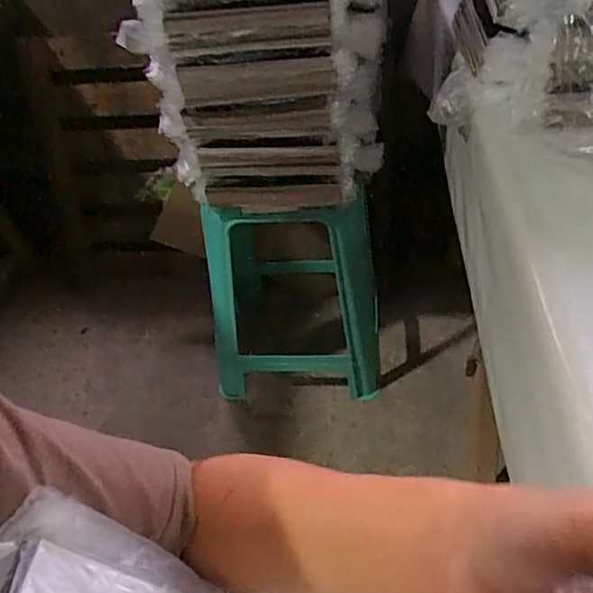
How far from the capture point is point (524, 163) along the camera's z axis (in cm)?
67.7

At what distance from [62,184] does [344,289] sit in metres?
0.95

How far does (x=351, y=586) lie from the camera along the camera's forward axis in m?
0.25

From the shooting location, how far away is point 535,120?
2.325ft

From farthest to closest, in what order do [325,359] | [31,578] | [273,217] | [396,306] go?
[396,306] → [325,359] → [273,217] → [31,578]

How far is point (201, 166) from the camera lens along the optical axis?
0.99 m

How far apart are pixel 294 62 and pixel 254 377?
2.596 ft

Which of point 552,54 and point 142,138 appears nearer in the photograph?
point 552,54

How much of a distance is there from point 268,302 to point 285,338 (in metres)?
0.13

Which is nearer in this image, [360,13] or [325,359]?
[360,13]

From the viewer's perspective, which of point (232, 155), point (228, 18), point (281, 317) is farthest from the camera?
point (281, 317)

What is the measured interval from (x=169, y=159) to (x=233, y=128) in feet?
2.04

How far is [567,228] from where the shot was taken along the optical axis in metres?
0.61

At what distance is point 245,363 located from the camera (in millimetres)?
1364

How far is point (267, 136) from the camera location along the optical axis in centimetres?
93.9

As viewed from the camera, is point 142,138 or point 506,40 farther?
point 142,138

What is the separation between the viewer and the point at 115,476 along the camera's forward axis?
28.5cm

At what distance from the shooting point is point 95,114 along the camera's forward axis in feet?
5.04

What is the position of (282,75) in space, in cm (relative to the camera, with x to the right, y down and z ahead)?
(-2.1, -33.8, 86.2)

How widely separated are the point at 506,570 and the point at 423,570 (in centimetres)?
4.7

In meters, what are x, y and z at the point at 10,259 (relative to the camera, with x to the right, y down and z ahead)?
(-0.818, -0.107, 1.613)

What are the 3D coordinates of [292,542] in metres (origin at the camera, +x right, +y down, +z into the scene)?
(-0.002, 0.121, 0.277)

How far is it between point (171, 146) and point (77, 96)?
0.30 metres
